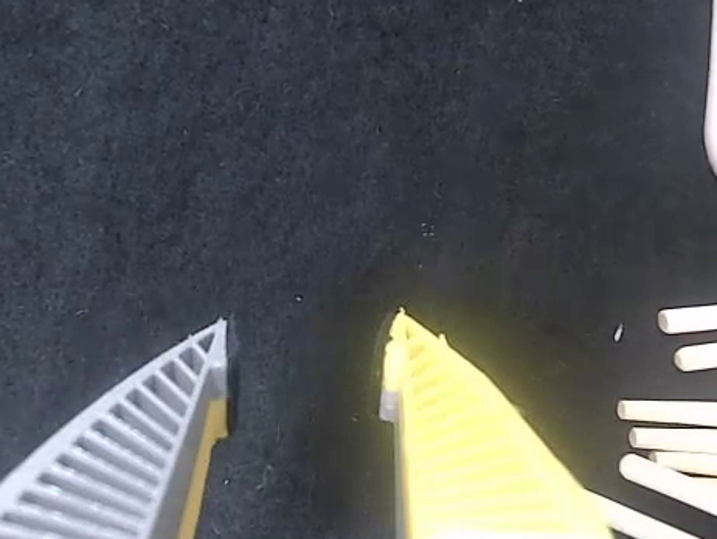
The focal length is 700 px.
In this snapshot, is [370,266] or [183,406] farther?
[370,266]

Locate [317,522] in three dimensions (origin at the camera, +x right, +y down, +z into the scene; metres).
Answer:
(-0.010, 0.058, 0.164)

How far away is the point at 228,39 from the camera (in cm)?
17.1

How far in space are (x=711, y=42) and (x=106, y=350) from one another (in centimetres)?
16.4

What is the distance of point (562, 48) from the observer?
0.579 feet

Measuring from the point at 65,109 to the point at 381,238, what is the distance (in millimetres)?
83

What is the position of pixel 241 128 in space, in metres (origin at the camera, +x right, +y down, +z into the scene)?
(-0.029, -0.034, 0.169)

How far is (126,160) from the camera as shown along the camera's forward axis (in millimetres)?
167

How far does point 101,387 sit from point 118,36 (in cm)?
8.5

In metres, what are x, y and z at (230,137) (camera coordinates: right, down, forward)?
(-0.031, -0.032, 0.169)

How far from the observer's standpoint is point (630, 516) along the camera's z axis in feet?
0.551

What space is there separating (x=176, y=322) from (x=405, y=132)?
7.2 cm

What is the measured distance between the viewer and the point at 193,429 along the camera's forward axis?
0.332 ft

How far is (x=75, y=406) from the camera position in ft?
0.529

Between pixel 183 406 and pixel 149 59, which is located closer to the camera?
pixel 183 406

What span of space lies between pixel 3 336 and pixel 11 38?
0.239ft

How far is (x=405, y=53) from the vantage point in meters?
0.174

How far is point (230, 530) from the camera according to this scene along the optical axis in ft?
0.532

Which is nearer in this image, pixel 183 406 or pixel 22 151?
pixel 183 406

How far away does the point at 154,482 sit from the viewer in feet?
0.288

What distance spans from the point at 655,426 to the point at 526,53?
0.307 ft
